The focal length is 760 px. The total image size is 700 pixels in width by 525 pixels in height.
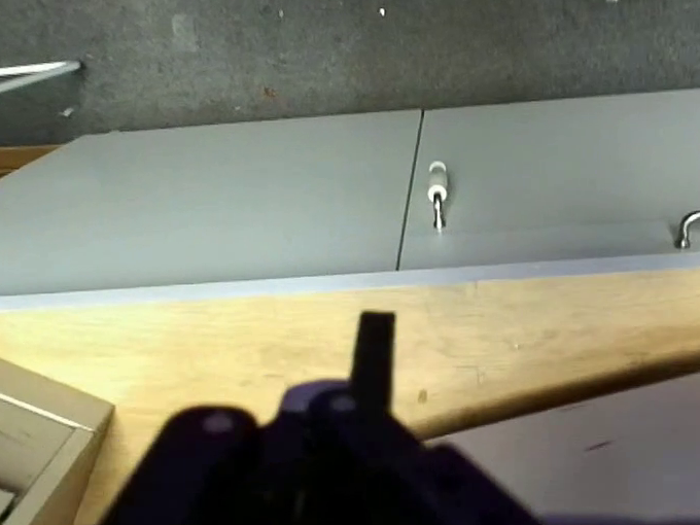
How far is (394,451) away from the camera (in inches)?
3.99

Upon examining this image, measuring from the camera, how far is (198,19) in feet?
5.347

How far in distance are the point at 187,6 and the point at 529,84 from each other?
0.731 m

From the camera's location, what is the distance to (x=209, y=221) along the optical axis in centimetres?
86.2

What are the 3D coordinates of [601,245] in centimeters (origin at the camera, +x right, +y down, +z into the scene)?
(22.2, -1.5, 65.3)

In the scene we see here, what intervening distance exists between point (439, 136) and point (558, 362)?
68.7 cm

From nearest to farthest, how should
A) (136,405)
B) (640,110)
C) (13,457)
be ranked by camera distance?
(13,457)
(136,405)
(640,110)

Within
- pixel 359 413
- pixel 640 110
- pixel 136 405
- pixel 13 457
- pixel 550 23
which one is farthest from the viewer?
pixel 550 23

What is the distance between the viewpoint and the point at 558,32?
1517mm

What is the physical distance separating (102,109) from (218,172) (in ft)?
2.415

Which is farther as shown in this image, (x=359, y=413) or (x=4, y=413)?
(x=4, y=413)

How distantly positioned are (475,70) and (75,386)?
1161 mm

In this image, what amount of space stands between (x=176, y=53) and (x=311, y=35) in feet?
0.976

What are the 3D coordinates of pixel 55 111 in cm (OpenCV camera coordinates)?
(-65.5, -33.6, 175.6)

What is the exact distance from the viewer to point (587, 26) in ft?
4.938

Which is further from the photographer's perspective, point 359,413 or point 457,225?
point 457,225

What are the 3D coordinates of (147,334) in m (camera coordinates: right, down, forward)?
(-0.161, 0.058, 0.616)

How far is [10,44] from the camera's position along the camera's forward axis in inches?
67.70

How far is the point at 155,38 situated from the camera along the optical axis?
1.661 metres

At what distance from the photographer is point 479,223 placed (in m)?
0.751

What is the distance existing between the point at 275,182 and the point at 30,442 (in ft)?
1.704

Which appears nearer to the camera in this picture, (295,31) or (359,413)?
(359,413)

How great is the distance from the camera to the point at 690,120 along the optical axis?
1095 mm
